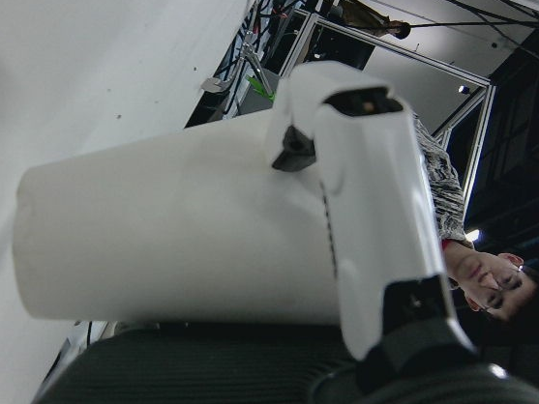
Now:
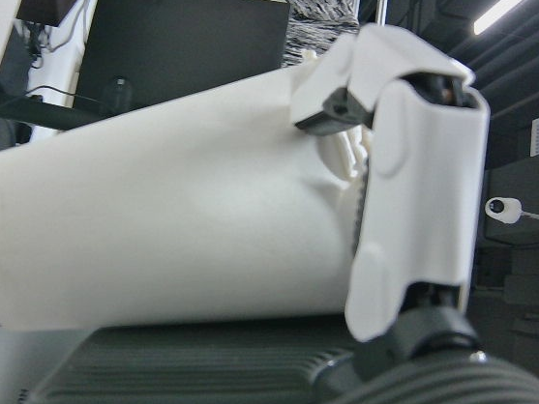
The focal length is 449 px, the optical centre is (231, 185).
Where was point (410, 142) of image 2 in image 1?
moved
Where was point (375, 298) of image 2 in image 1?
moved
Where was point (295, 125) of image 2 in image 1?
moved
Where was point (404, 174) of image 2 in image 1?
moved
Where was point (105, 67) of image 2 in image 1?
hidden
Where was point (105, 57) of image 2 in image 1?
hidden
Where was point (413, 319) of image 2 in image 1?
on the gripper
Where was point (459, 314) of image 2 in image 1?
on the gripper
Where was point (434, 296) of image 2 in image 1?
on the gripper
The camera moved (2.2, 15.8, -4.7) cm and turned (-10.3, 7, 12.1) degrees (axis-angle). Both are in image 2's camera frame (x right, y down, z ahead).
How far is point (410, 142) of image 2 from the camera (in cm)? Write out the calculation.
In image 1: it moved, so can't triangulate
Depth by eye ≈ 8.2 cm
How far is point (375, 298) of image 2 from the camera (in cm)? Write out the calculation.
In image 1: it moved, so can't triangulate
Depth by eye ≈ 8.7 cm
